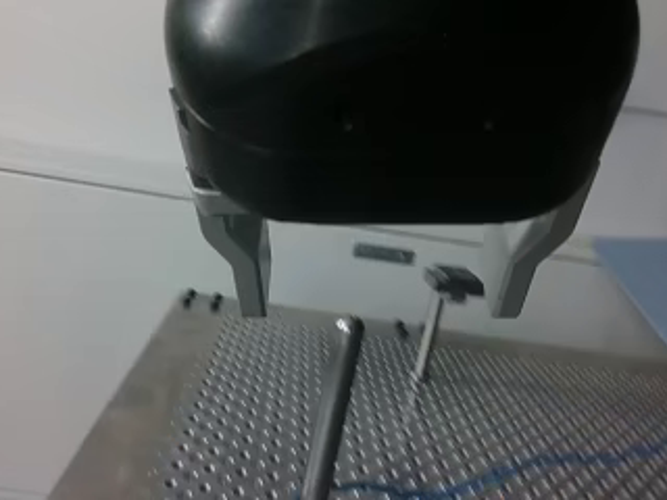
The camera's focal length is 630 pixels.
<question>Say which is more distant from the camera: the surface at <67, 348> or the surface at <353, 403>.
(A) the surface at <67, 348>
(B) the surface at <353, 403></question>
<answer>A</answer>
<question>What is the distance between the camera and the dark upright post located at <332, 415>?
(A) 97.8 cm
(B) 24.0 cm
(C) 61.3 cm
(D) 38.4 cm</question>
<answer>B</answer>
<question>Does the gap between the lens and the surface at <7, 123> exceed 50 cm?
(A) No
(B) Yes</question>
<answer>B</answer>
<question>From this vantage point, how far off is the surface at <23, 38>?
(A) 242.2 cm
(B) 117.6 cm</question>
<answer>B</answer>
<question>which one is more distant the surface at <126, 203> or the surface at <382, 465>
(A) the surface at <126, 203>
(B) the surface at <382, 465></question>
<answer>A</answer>
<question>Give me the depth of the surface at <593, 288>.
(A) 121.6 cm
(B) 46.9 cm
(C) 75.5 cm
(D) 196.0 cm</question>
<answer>A</answer>
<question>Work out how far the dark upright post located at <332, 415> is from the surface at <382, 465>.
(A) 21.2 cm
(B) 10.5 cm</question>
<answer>A</answer>
